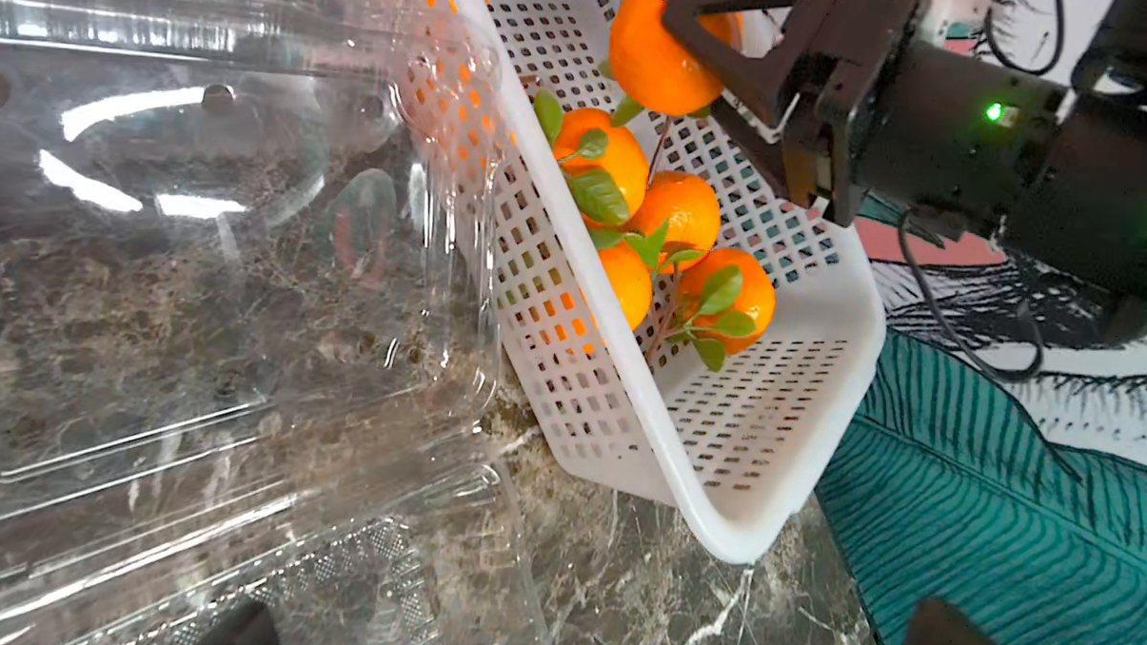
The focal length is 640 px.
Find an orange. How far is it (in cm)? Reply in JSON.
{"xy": [682, 201], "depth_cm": 35.9}
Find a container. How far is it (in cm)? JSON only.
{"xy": [98, 360], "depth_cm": 20.8}
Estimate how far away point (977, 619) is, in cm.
52.0
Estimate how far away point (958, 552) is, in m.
0.52
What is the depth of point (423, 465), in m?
0.28
